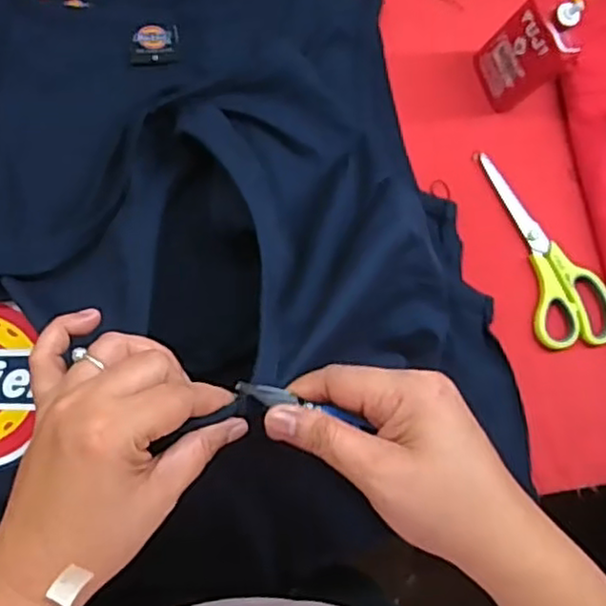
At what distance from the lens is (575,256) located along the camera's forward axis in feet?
2.120

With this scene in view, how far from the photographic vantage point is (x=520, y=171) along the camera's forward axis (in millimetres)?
641

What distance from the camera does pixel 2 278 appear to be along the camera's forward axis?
45.8 centimetres

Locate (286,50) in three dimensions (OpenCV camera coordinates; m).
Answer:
(-0.018, -0.203, 0.570)

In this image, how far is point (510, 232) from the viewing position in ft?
2.057

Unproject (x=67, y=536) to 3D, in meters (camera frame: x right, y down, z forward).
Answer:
(-0.108, 0.106, 0.300)

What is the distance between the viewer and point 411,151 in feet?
2.069

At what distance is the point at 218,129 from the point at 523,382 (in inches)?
13.13

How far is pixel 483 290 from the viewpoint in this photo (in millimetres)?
617

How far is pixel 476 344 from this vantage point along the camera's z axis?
577mm

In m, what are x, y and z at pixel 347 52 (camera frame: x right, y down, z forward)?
(0.033, -0.210, 0.601)

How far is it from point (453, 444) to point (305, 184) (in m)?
0.269

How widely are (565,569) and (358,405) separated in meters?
0.120

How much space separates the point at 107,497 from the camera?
12.03 inches

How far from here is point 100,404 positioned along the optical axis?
12.48 inches
